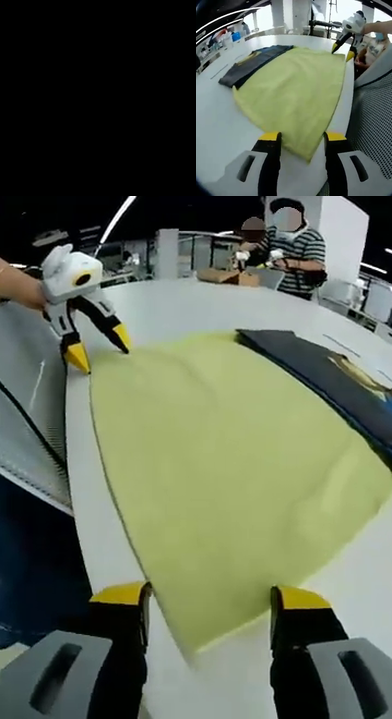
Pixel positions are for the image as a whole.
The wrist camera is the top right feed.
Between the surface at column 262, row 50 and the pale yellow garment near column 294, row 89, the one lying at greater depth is the surface at column 262, row 50.
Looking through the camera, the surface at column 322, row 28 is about 144.2 cm away.
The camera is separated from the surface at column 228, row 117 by 15.3 cm.
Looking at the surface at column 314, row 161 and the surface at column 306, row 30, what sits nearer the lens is the surface at column 314, row 161.
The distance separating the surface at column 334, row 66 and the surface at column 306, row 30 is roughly 224.9 cm.
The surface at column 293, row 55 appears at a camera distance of 29.5 cm.
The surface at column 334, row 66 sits 23.7 cm from the camera.
